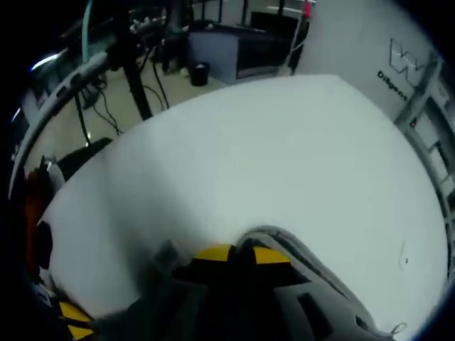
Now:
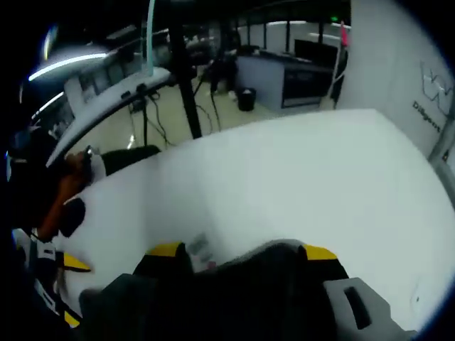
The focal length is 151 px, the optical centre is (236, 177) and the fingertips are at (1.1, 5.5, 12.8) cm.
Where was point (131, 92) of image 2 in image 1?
[66, 87]
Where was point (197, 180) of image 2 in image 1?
[149, 169]
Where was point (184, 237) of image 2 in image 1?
[151, 241]
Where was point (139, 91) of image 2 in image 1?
[74, 83]
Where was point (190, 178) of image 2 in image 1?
[141, 168]
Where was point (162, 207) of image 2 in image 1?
[120, 209]
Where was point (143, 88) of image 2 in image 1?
[78, 78]
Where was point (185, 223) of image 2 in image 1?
[148, 222]
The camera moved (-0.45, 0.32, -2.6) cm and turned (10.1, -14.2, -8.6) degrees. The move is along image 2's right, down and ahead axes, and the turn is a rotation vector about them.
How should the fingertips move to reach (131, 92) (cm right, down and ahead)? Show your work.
Same point in image 1: (66, 87)
Lens distortion: too large to triangulate
Estimated depth ≈ 15.4 cm
Right of the camera ≈ -15.5 cm
Down from the camera ≈ -12.4 cm
Offset = (right, down, depth) - fingertips = (-15.5, -12.4, 15.4) - (1.1, 5.5, 12.8) = (-16.6, -17.9, 2.6) cm
Between the fingers? no
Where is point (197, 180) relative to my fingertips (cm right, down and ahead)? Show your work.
Same point in image 1: (149, 169)
Lens distortion: too large to triangulate
Estimated depth ≈ 20.9 cm
Right of the camera ≈ -5.6 cm
Down from the camera ≈ 0.5 cm
Offset = (right, down, depth) - fingertips = (-5.6, 0.5, 20.9) - (1.1, 5.5, 12.8) = (-6.7, -5.0, 8.1) cm
Between the fingers? no
